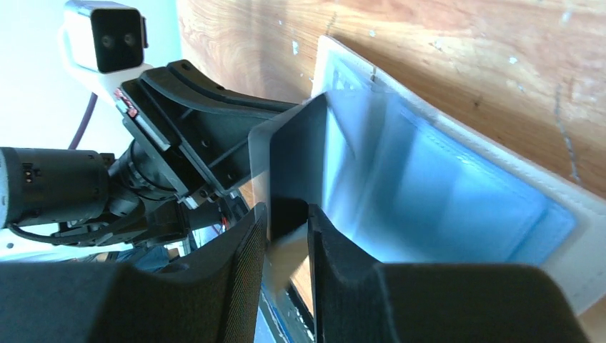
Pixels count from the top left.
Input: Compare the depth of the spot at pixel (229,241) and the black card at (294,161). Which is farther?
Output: black card at (294,161)
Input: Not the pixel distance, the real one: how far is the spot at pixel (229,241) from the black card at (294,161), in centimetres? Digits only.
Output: 4.8
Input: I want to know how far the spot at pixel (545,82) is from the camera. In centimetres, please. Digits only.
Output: 9.1
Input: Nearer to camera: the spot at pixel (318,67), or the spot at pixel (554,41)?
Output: spot at pixel (554,41)
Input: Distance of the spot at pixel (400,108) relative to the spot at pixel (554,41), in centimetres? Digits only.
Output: 5.6
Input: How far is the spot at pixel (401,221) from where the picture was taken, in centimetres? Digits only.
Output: 14.4
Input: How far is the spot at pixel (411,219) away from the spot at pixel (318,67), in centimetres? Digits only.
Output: 11.0
